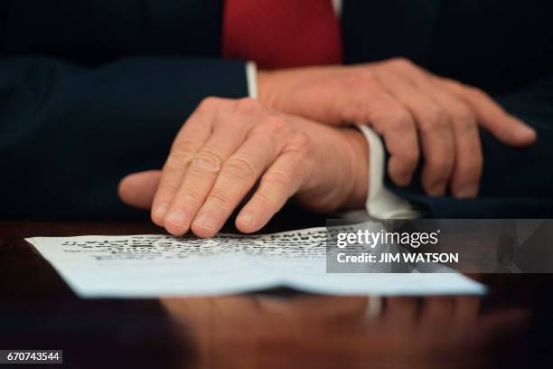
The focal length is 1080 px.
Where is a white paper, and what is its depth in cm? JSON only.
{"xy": [221, 268], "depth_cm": 62.9}
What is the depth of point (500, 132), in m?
0.896
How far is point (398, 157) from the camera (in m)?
0.844
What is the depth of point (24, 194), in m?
0.851
